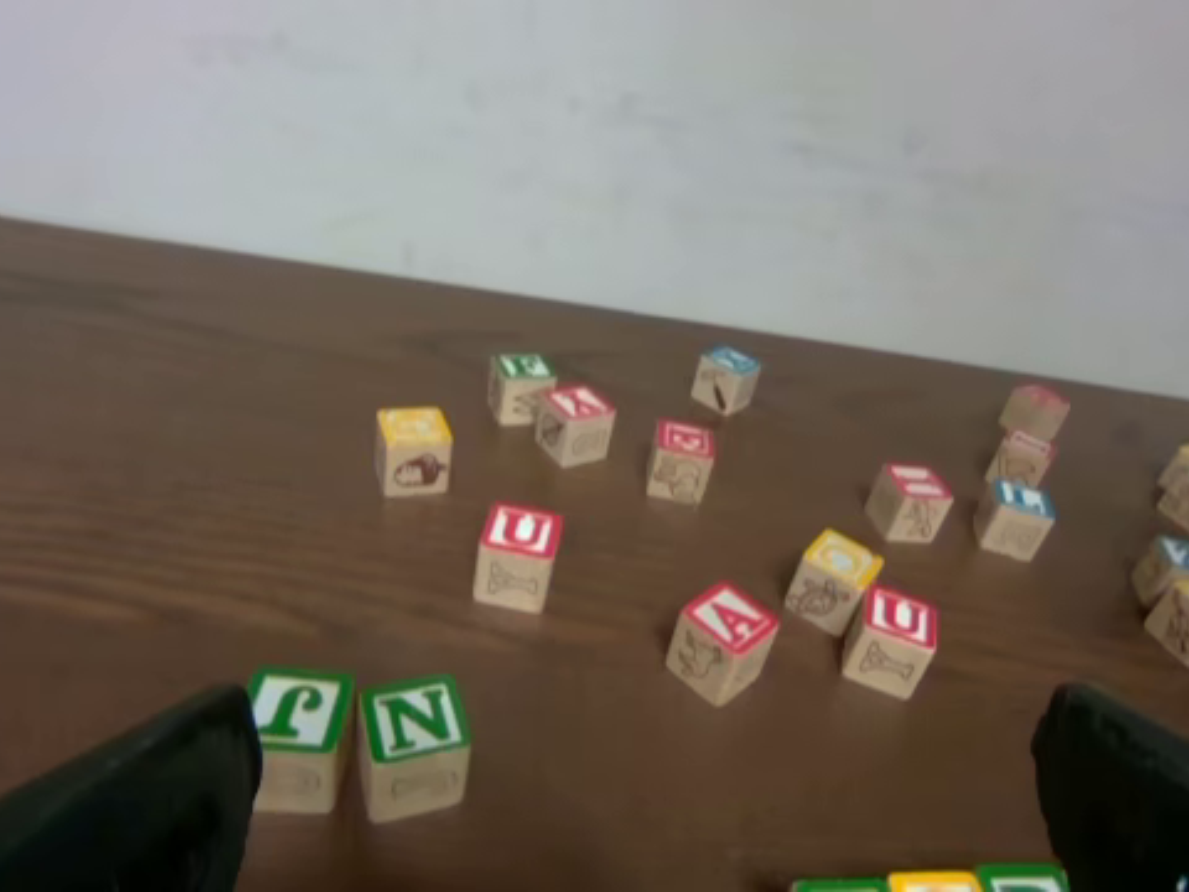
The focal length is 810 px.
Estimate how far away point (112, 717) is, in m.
0.258
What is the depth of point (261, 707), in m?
0.237
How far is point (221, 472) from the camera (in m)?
0.369
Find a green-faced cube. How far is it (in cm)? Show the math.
Location: (300, 697)
Opposite edges: (300, 670), (300, 811)
Apparent size = 811 − 670 = 141 px
Real size ≈ 4.2 cm
Depth = focal length × real size ÷ apparent size = 810 × 4.2 ÷ 141 = 24.1 cm
